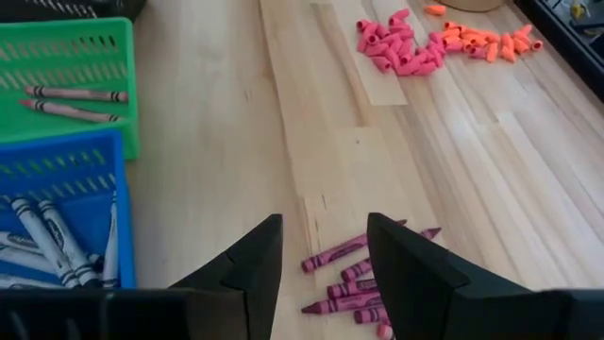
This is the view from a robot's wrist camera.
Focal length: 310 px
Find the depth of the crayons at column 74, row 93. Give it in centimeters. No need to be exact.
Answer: 26 centimeters
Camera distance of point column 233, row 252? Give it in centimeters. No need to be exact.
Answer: 7 centimeters
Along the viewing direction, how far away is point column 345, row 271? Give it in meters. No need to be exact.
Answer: 0.22 meters
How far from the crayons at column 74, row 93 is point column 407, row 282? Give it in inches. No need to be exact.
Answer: 12 inches
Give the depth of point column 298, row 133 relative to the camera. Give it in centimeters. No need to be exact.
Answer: 28 centimeters
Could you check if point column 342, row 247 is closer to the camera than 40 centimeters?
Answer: Yes
